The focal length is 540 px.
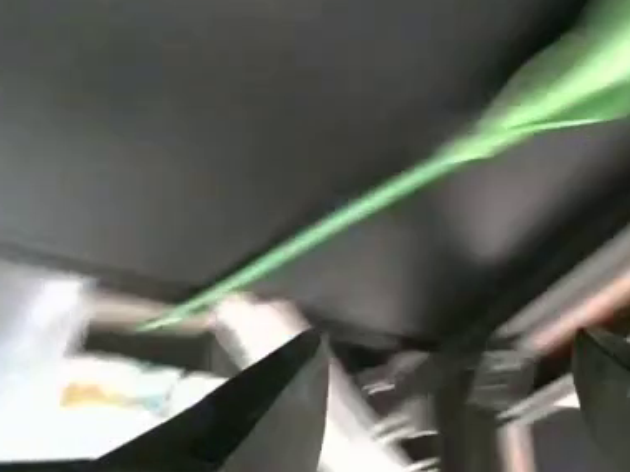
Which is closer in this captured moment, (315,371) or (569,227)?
(315,371)

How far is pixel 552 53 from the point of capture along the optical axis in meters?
0.123

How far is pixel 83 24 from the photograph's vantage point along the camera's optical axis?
0.448ft

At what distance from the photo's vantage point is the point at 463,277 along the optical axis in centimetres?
20.0

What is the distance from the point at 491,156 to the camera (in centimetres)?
15.2

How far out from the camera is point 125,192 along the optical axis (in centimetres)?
18.2

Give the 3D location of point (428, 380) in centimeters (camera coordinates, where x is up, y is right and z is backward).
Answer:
(-6.4, 5.0, -23.0)

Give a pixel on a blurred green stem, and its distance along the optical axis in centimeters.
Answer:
[567,95], 11.7 centimeters

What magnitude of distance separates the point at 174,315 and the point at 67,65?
0.117 m

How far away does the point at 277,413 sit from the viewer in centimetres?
7.2

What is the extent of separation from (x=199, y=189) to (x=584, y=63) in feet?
0.384

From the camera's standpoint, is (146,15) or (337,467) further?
(337,467)

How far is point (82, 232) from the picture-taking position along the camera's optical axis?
20.0 cm

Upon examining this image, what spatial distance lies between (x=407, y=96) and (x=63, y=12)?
8.2 cm

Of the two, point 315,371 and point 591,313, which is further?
point 591,313

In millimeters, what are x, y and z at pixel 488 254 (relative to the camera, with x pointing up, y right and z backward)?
(-7, 63, -187)

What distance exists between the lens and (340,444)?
21.1cm

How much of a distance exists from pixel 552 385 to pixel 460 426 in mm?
46
